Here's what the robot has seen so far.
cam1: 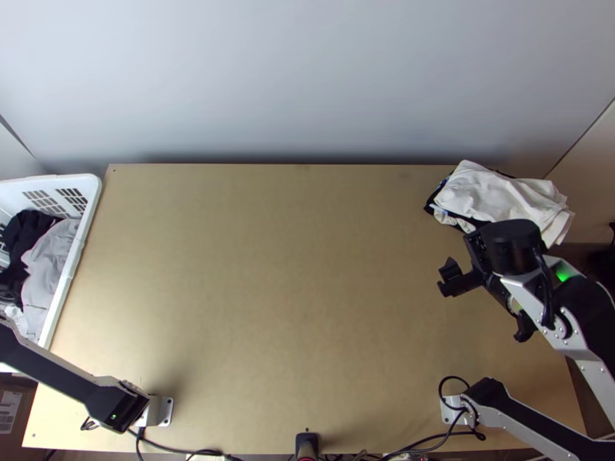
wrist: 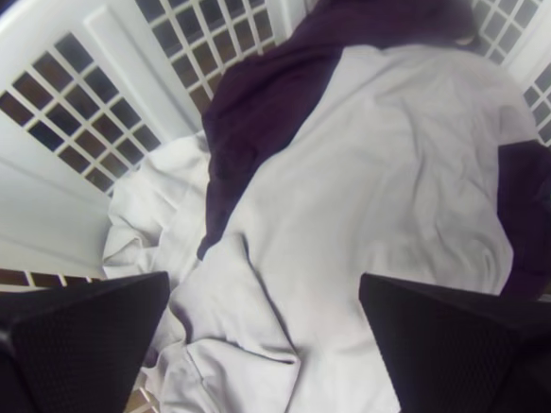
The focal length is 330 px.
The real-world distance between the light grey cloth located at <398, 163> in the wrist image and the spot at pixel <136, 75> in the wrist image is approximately 21 centimeters.
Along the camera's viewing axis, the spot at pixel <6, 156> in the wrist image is 19 centimeters out.
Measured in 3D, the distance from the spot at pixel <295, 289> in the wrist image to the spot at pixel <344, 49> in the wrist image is 19 centimeters.
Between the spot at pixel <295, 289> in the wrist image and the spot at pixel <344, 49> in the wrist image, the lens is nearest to the spot at pixel <295, 289> in the wrist image.
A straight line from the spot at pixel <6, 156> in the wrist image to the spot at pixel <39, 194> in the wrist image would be 5 centimeters long.
